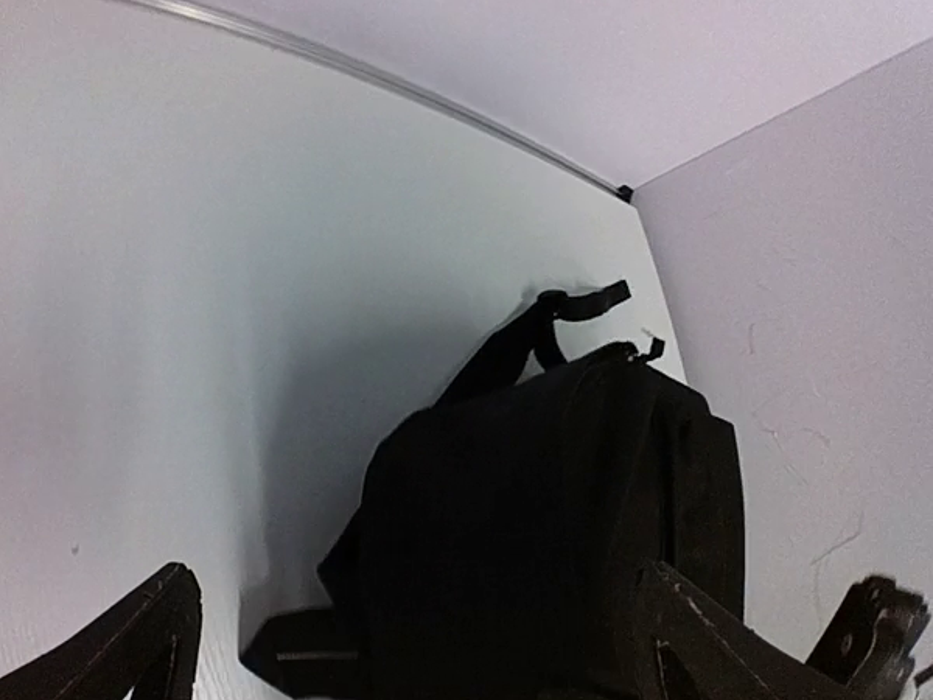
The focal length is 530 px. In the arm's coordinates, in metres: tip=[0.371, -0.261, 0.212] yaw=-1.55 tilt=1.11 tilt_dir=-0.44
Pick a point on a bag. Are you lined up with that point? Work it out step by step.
Bag: pixel (478, 577)
Spot straight below the gripper: (158, 569)
Gap right in the image ~ 0.114 m
Gap up in the image ~ 0.006 m
Image right, in the arm's axes = (cos(yaw), sin(yaw)) = (cos(-1.55), sin(-1.55)) = (0.021, -1.000)
Image up, in the arm's axes = (-sin(yaw), cos(yaw)) = (1.000, 0.021)
Move = gap right * image right + gap up * image up = 0.114 * (0.021, -1.000) + 0.006 * (1.000, 0.021) = (0.008, -0.114) m
New position = tip + move = (0.371, -0.261) + (0.008, -0.114) = (0.379, -0.375) m
Length of the move = sqrt(0.008**2 + (-0.114)**2) = 0.114 m
Lined up (within 0.02 m)? 0.114 >= 0.02, so no
